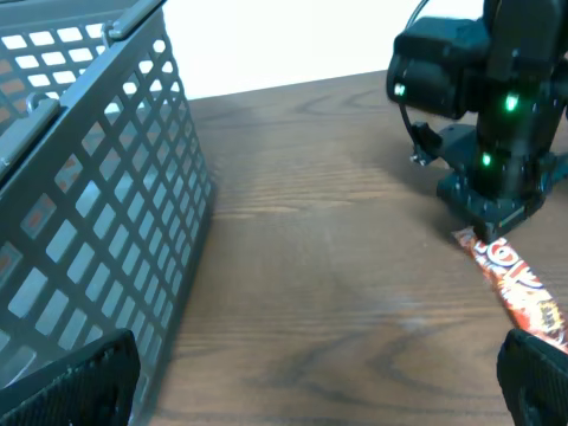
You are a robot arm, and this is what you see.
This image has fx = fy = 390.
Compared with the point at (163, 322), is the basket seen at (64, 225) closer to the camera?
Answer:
yes
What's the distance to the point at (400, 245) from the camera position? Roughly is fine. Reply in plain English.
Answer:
The point at (400, 245) has a depth from the camera of 18 inches.
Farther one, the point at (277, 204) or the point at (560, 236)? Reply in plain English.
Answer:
From the camera's viewpoint, the farther of the point at (277, 204) and the point at (560, 236) is the point at (277, 204).
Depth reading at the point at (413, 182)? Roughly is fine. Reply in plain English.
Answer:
Seen from the camera, the point at (413, 182) lies at a depth of 20 inches.
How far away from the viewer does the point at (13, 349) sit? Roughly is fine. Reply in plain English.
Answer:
The range from the camera to the point at (13, 349) is 8 inches.
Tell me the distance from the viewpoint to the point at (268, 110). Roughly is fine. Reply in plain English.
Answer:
The point at (268, 110) is at a depth of 28 inches.
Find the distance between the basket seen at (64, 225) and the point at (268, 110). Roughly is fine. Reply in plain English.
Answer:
Going straight from the basket seen at (64, 225) to the point at (268, 110) covers 20 inches.
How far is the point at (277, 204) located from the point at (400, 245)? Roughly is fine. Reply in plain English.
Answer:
In the real scene, the point at (277, 204) and the point at (400, 245) are separated by 7 inches, point to point.
